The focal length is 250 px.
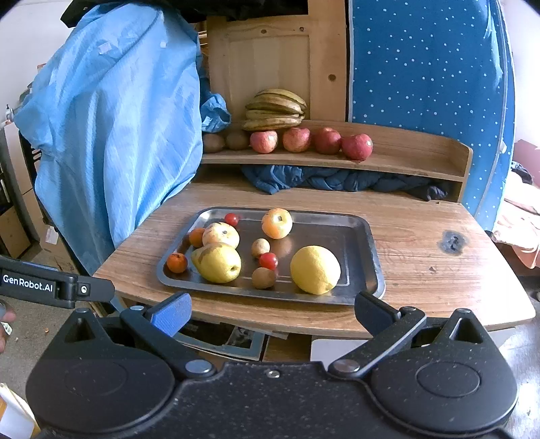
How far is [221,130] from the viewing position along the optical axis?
0.58 meters

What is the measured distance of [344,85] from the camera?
1.681 ft

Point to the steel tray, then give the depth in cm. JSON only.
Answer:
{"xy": [365, 236], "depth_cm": 38.0}

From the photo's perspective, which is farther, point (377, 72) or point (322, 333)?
point (377, 72)

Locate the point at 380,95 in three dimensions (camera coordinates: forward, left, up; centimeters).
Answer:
(50.1, -25.9, 32.8)

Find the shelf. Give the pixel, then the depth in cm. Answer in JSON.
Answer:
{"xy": [405, 162], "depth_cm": 51.7}

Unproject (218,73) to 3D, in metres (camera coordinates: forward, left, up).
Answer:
(0.554, 0.139, 0.412)

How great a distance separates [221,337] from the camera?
0.39m

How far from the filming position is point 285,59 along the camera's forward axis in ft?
1.66

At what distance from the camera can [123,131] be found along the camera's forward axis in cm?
36.5

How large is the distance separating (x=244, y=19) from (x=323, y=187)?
0.46 meters

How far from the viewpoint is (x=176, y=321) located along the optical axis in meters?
0.10

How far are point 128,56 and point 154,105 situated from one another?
0.418 feet

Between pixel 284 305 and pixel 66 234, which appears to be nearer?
pixel 284 305

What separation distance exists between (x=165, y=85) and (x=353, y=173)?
0.47 meters

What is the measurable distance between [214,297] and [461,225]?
0.48 metres

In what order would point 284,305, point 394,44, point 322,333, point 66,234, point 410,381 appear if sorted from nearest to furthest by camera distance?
point 410,381, point 322,333, point 284,305, point 394,44, point 66,234

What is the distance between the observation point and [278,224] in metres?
0.38

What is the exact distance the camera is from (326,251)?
28.8 cm
